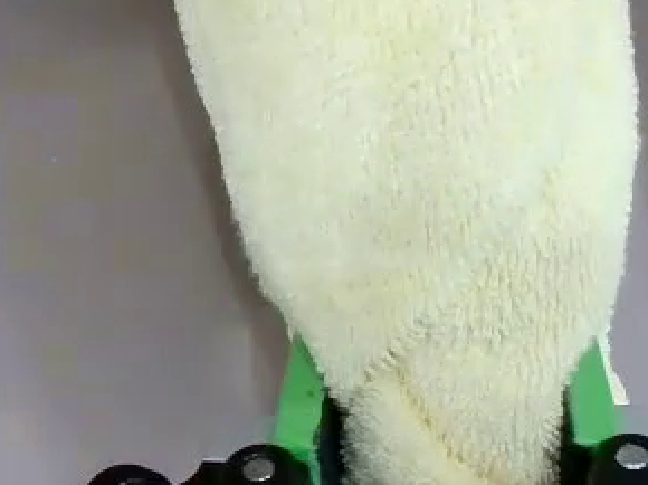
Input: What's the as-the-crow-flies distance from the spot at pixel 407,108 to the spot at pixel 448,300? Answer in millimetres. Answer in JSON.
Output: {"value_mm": 28}
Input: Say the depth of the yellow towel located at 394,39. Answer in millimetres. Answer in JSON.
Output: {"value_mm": 99}
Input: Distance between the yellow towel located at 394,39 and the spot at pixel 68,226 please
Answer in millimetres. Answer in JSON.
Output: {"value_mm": 86}
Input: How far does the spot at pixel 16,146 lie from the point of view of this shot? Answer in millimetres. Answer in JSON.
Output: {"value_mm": 149}
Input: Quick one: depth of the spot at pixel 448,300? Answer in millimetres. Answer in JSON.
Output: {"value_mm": 113}
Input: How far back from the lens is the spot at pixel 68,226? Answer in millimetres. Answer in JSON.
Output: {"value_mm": 157}
